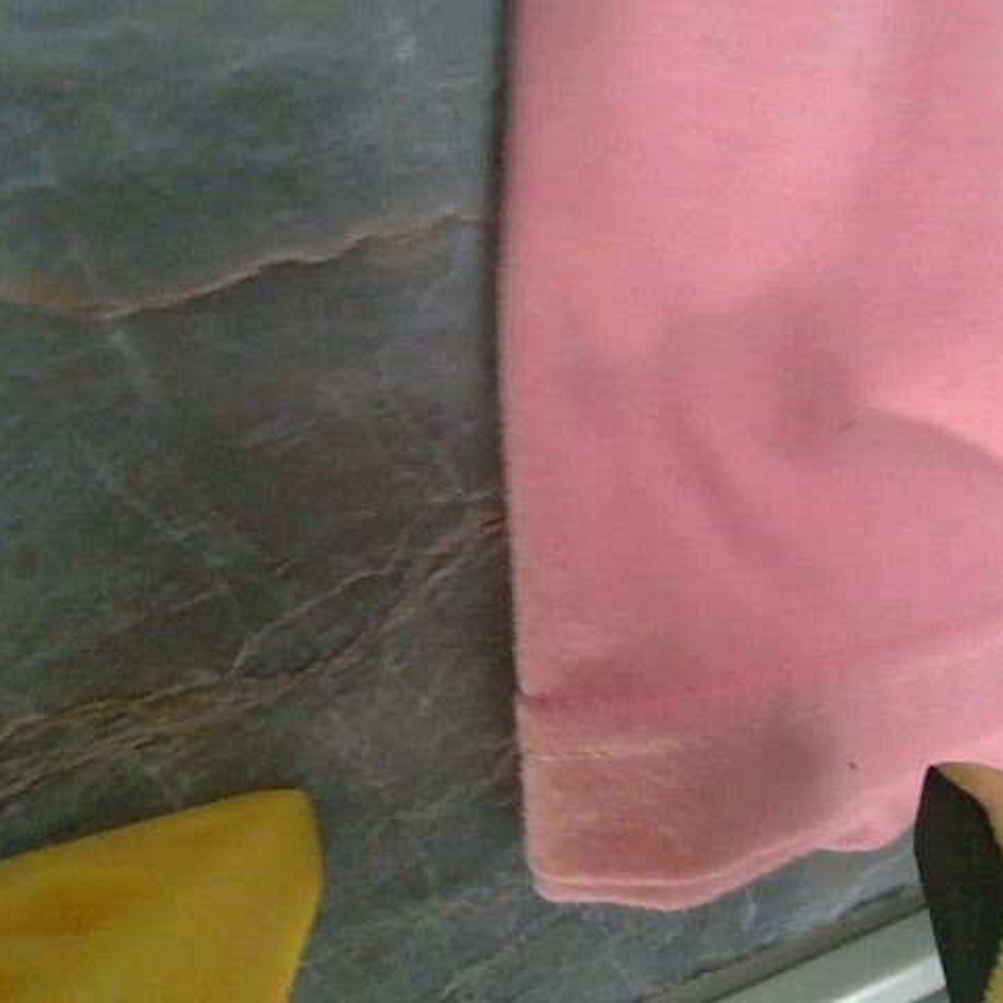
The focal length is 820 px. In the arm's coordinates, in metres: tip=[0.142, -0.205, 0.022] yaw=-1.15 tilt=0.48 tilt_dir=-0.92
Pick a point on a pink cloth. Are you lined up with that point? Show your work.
Pink cloth: pixel (893, 291)
Going straight down, the gripper lands at: (595, 785)
Gap right in the image ~ 0.041 m
Gap up in the image ~ 0.055 m
Image right, in the arm's axes = (cos(yaw), sin(yaw)) = (cos(-1.15), sin(-1.15)) = (0.408, -0.913)
Image up, in the arm's axes = (-sin(yaw), cos(yaw)) = (0.913, 0.408)
Move = gap right * image right + gap up * image up = 0.041 * (0.408, -0.913) + 0.055 * (0.913, 0.408) = (0.067, -0.015) m
Goal = tip + move = (0.142, -0.205) + (0.067, -0.015) = (0.209, -0.220) m
Length of the move = sqrt(0.067**2 + (-0.015)**2) = 0.069 m
Lined up (within 0.02 m)? 0.069 >= 0.02, so no
